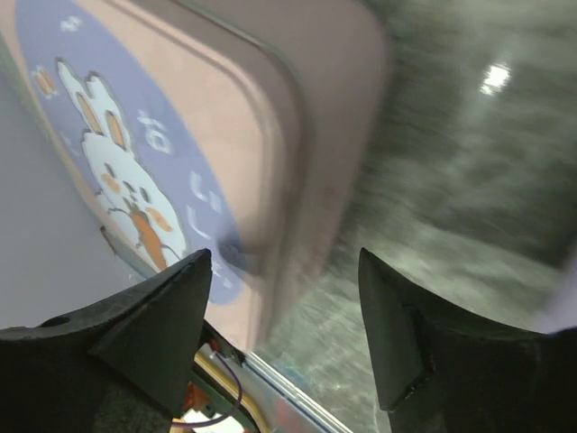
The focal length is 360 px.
> Camera-to-surface at [429, 248] range? Reply in plain English.
It's about 16.0 centimeters away.
> Estimate depth: the surface at [388, 256]. Reply in plain English.
Roughly 18.2 centimeters from the viewpoint.
> What distance separates the surface at [416, 321] from the surface at [316, 251]? Reply in plain English.
Estimated: 10.6 centimeters.
> How far from the surface at [429, 248] is the surface at [388, 256]? Reply in plain English.
2.7 centimeters
> What distance separates the surface at [268, 63] from the camera? Reply in plain English.
It's roughly 8.6 centimeters from the lens.
> Which would the camera see as farther away: the surface at [416, 321] or the surface at [217, 264]? Reply in plain English.
The surface at [217, 264], by depth.
> At what distance from the camera does the surface at [316, 251] appear? Reply in plain English.
Somewhere near 18.2 centimeters.
